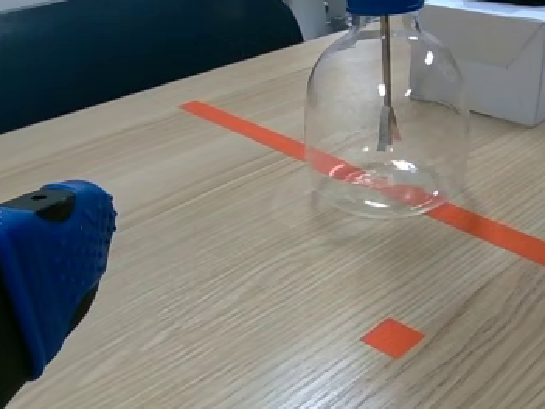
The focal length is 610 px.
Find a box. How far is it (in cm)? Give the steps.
Position in the image: (530, 59)
Endpoints: (530, 8), (540, 121)
Size in pixels = √((540 - 530)² + (121 - 8)²) = 113 px
Real size ≈ 8.0 cm
Distance from the camera = focal length × real size / size in pixels = 610 × 8.0 / 113 = 43.2 cm
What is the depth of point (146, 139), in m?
0.47
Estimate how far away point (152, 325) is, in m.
0.28
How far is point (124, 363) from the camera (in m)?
0.26
